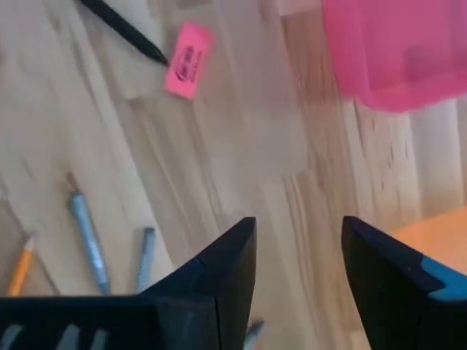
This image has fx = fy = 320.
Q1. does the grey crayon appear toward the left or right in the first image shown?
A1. left

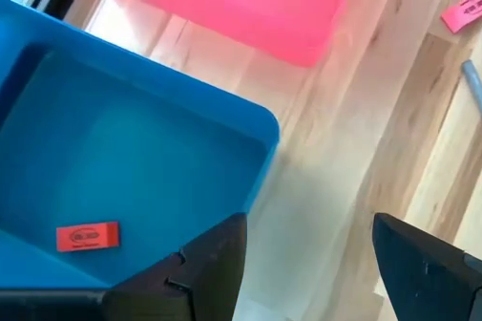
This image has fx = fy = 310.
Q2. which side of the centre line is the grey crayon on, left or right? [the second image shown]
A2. right

